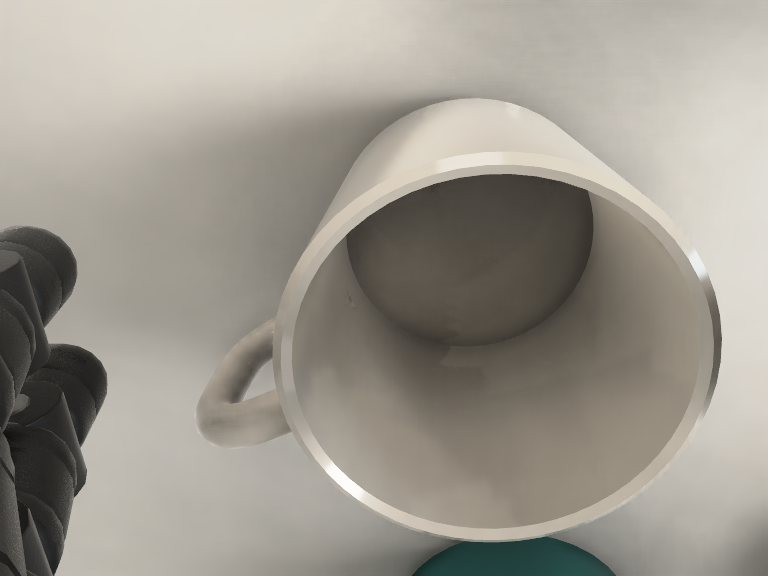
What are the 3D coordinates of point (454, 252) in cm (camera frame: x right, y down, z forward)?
(2.3, -1.1, 21.6)

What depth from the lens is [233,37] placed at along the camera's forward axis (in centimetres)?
20.0

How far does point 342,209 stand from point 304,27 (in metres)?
0.10

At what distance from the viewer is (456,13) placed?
194 millimetres

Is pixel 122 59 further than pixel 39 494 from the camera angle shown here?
Yes

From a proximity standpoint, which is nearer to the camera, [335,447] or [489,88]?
[335,447]

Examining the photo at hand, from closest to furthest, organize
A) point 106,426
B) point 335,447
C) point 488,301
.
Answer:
point 335,447 → point 488,301 → point 106,426

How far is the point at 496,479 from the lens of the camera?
0.550 ft

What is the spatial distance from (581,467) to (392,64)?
12.5 centimetres

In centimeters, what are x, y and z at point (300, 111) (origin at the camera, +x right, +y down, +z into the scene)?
(-2.6, -5.4, 20.7)

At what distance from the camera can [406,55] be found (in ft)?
0.65

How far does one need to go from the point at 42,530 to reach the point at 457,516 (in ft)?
0.29

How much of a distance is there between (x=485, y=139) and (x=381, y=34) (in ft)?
0.27

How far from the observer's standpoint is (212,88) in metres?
0.21

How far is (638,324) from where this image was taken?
0.552 feet

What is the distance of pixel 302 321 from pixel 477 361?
8.9 centimetres

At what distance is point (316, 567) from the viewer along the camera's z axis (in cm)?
28.1

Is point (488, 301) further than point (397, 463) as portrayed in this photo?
Yes

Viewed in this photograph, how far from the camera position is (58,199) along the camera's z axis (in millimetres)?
223

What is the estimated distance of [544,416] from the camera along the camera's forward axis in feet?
0.60

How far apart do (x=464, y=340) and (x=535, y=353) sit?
0.087ft

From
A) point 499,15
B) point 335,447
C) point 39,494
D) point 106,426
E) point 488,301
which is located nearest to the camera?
point 39,494

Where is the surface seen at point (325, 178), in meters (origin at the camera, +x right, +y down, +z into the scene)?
(-0.019, -0.035, 0.215)
